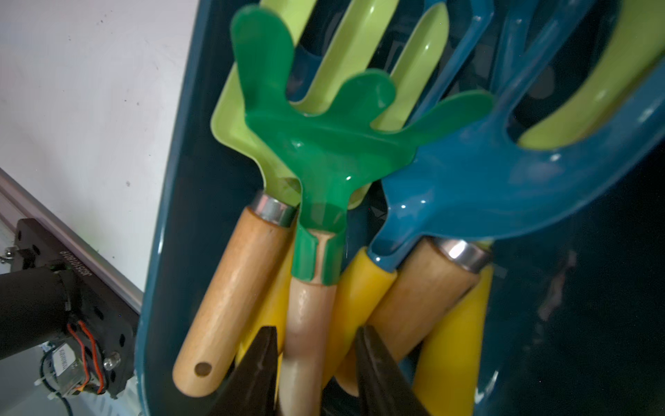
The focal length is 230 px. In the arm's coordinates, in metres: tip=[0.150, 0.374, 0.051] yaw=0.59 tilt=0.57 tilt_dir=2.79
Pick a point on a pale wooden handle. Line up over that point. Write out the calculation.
Pale wooden handle: pixel (306, 324)
Spot straight below the gripper: (324, 340)
Error right in the image ≈ -0.001 m
Error up in the image ≈ 0.014 m
Image right, in the arm's axes = (cos(yaw), sin(yaw)) = (cos(0.59), sin(0.59)) = (0.831, 0.556)
Image up, in the arm's axes = (-sin(yaw), cos(yaw)) = (-0.556, 0.831)
Move = error right · image right + error up · image up = -0.001 · (0.831, 0.556) + 0.014 · (-0.556, 0.831) = (-0.009, 0.011) m
Target = tip + move = (0.150, 0.374) + (-0.009, 0.011) = (0.141, 0.385) m
Distance to move = √((-0.009)² + 0.011²) = 0.014 m
Lined up to begin with (within 0.02 m)? 0.014 < 0.02, so yes
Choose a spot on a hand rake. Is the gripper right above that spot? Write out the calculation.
Hand rake: pixel (323, 144)
Spot straight below the gripper: (324, 340)
Error right in the image ≈ 0.002 m
Error up in the image ≈ 0.072 m
Image right, in the arm's axes = (cos(yaw), sin(yaw)) = (cos(0.59), sin(0.59)) = (0.831, 0.556)
Image up, in the arm's axes = (-sin(yaw), cos(yaw)) = (-0.556, 0.831)
Move = error right · image right + error up · image up = 0.002 · (0.831, 0.556) + 0.072 · (-0.556, 0.831) = (-0.038, 0.061) m
Target = tip + move = (0.150, 0.374) + (-0.038, 0.061) = (0.112, 0.435) m
Distance to move = √((-0.038)² + 0.061²) = 0.072 m
Lined up (within 0.02 m)? 0.072 ≥ 0.02, so no
